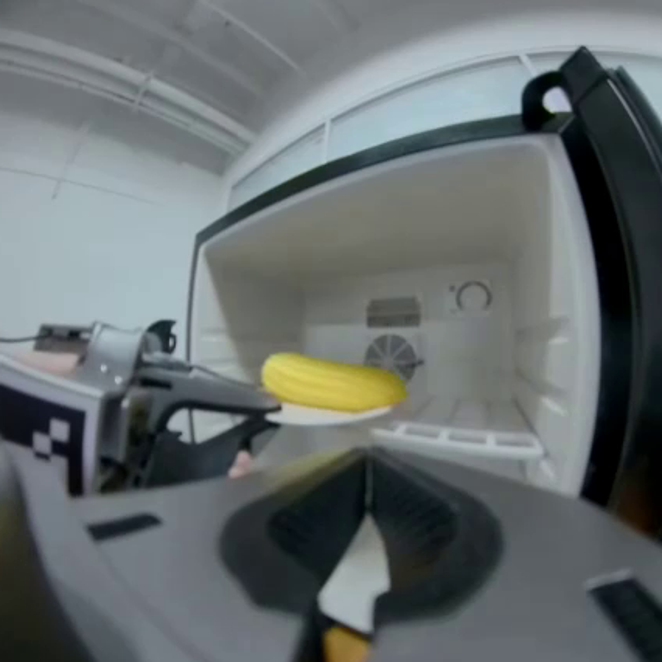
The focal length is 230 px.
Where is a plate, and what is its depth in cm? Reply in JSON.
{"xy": [330, 414], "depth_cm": 19.0}
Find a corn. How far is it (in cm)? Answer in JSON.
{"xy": [330, 383], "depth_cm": 20.9}
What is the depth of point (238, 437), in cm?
15.5
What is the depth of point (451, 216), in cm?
18.0
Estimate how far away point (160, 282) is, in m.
1.37
